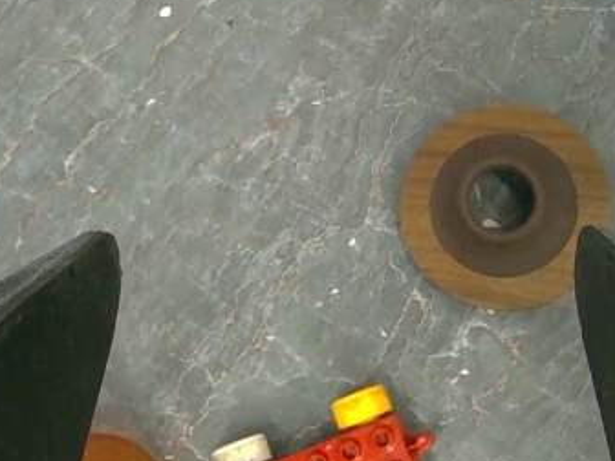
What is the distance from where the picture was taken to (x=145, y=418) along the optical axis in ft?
1.400

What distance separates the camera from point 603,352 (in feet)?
0.428

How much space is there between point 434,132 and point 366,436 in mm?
147

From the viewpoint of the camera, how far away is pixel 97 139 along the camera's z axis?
46.0 cm

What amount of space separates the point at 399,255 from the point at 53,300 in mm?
292

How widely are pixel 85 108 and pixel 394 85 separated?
0.184 m

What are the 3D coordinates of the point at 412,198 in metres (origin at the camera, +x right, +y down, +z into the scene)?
(0.052, -0.016, 0.388)

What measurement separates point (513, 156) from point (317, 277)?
0.381 ft

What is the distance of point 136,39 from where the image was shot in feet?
1.520

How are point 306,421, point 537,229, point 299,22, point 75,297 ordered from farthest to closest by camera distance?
point 299,22 → point 306,421 → point 537,229 → point 75,297

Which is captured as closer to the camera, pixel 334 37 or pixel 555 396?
pixel 555 396

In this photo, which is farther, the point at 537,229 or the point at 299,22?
the point at 299,22

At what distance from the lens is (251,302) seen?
0.419 meters

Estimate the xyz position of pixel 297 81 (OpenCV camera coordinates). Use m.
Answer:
(-0.005, -0.082, 0.429)

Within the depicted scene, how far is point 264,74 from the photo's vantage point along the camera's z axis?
436mm

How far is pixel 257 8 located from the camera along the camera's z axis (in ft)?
1.454

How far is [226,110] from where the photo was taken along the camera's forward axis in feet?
1.442

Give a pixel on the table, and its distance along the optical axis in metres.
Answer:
[345,244], 0.408 metres
